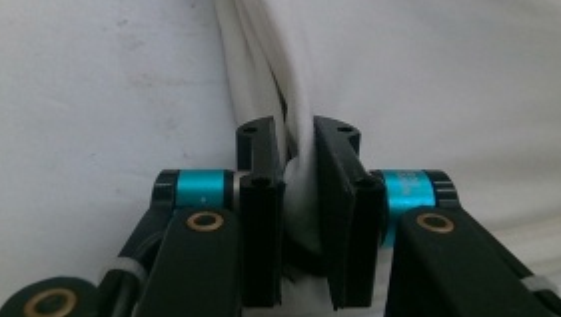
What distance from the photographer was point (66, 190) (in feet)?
0.324

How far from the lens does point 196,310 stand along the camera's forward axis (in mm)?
53

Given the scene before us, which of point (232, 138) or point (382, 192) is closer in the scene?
point (382, 192)

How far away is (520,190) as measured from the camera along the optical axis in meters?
0.124

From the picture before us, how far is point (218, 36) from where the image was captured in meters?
0.145

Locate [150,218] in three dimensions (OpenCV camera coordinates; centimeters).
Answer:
(-2.3, 1.0, 7.5)

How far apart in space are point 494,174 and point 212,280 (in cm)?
9.6

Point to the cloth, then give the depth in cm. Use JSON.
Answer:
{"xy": [482, 62], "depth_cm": 17.5}

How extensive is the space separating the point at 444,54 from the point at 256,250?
0.128m

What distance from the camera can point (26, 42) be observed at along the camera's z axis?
0.122 m

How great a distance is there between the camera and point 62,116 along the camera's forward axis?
11.0 centimetres

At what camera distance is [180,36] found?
142mm

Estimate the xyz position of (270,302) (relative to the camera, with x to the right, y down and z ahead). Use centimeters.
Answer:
(-0.2, 2.7, 8.1)

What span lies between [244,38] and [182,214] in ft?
0.283

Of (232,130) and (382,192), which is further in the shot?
(232,130)

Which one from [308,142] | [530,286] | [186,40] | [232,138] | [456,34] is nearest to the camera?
[530,286]

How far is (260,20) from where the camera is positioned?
0.134m

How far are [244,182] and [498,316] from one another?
4.3 centimetres
